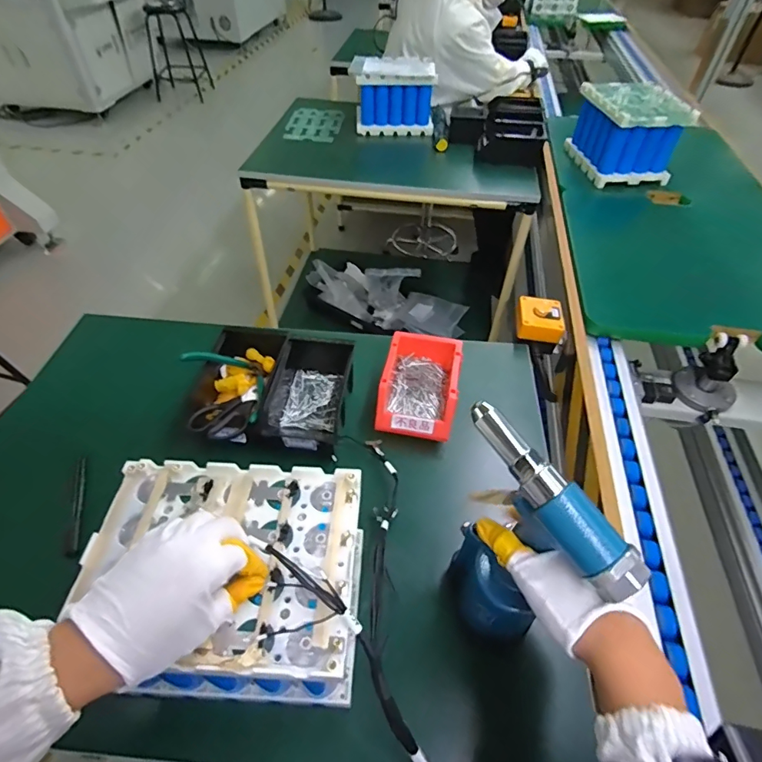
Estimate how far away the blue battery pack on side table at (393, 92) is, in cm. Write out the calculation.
Edge pixels: (349, 73), (436, 74)
True size ≈ 26.9 cm
Apparent size = √((436 - 349)² + (74 - 73)²) = 87 px
Focal length ≈ 460 px
Distance = focal length × true size / apparent size = 460 × 26.9 / 87 = 142.2 cm
